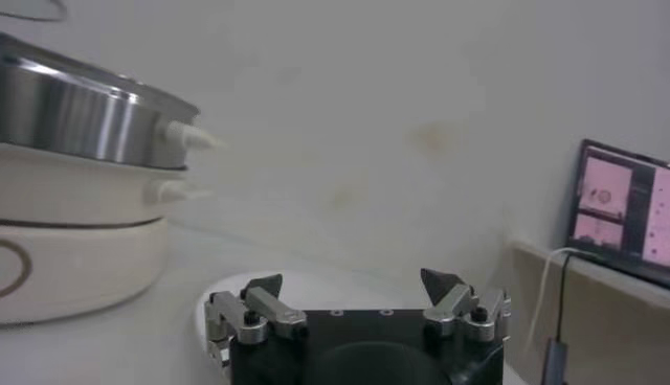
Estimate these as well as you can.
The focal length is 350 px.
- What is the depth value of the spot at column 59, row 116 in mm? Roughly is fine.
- About 261 mm from the camera.
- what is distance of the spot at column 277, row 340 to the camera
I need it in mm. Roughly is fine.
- It's roughly 147 mm from the lens.
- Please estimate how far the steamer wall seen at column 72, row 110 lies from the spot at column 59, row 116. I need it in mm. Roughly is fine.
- That's roughly 10 mm.
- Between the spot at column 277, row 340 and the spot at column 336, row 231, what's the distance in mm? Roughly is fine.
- It comes to 596 mm.
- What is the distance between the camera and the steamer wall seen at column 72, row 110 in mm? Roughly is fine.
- The camera is 266 mm from the steamer wall seen at column 72, row 110.
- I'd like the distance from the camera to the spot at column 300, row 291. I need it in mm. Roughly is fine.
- Somewhere near 497 mm.
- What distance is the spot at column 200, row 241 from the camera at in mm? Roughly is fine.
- The camera is 655 mm from the spot at column 200, row 241.
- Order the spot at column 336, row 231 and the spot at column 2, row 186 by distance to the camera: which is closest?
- The nearer one is the spot at column 2, row 186.
